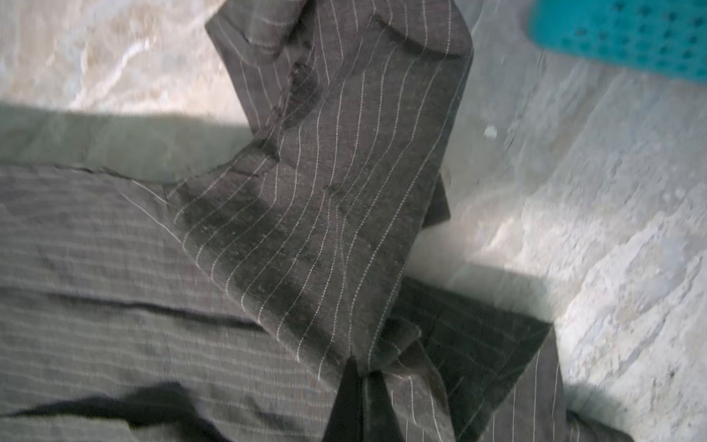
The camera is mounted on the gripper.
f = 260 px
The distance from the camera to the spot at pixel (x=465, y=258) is 181 mm.
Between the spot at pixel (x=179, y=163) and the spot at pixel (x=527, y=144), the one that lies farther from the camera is the spot at pixel (x=179, y=163).
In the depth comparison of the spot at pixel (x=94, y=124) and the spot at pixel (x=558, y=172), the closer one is the spot at pixel (x=558, y=172).
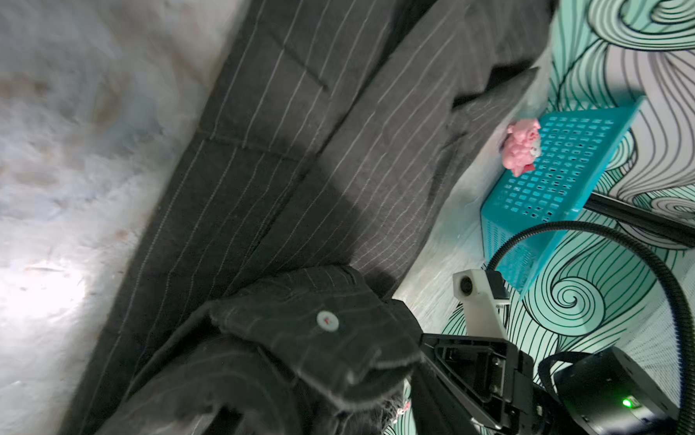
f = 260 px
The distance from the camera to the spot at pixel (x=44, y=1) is 70 mm.
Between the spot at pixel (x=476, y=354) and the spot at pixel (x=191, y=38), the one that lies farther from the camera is the spot at pixel (x=476, y=354).
